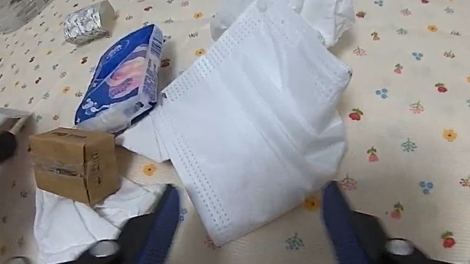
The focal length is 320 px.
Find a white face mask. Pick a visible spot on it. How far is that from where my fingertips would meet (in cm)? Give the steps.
Where the fingertips would meet: pixel (252, 193), depth: about 12.9 cm
White face mask: pixel (255, 124), depth: about 15.0 cm
Ahead = object depth - fingertip depth = 15.0 - 12.9 = 2.1 cm
Right of the fingertips: about 0.2 cm
Down from the fingertips: about -2.8 cm
Distance = sqrt(ahead^2 + right^2 + down^2) = sqrt(2.1^2 + 0.2^2 + (-2.8)^2) = 3.5 cm
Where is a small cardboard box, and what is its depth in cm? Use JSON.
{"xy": [75, 166], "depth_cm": 13.4}
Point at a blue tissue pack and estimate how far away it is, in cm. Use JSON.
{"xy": [124, 78], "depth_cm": 16.7}
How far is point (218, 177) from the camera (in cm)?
14.0
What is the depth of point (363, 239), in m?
0.079
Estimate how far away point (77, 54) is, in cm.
25.1
